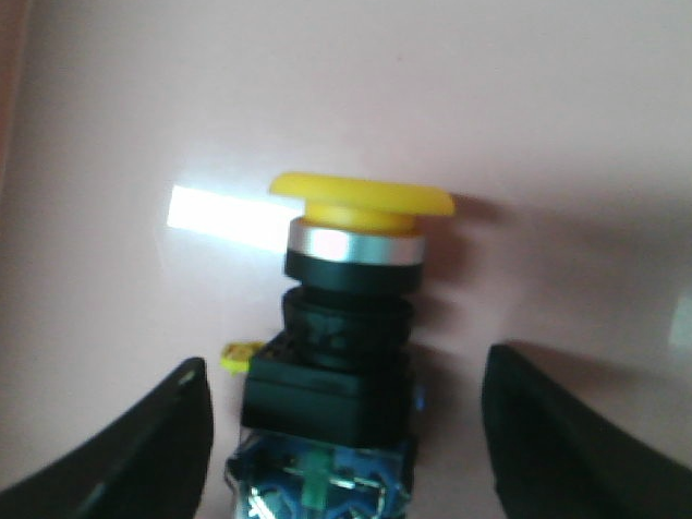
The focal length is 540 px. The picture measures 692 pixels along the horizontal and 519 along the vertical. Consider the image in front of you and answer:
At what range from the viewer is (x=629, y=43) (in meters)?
0.125

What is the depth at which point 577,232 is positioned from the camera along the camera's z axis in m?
0.125

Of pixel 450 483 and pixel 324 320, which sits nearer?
pixel 324 320

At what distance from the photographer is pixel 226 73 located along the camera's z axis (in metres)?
0.137

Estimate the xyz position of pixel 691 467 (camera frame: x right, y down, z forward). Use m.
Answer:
(0.078, 0.047, 0.124)

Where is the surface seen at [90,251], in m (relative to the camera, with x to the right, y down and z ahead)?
(-0.069, -0.002, 0.146)

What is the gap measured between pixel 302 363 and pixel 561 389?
4.8cm

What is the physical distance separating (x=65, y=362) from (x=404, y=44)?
12.2 cm

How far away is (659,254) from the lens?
0.123 metres

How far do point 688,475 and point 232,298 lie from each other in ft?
0.338

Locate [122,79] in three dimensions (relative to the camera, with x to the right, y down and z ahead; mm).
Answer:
(-59, -48, 142)

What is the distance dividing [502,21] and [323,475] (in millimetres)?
108

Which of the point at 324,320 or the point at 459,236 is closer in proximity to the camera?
the point at 324,320

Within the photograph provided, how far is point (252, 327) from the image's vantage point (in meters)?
0.140

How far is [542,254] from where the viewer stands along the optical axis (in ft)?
0.415

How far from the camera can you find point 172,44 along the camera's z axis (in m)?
0.138

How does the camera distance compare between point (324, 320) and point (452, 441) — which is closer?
point (324, 320)

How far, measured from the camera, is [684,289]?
0.403ft

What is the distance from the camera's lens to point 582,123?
0.416 feet

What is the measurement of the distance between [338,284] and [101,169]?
0.081 metres
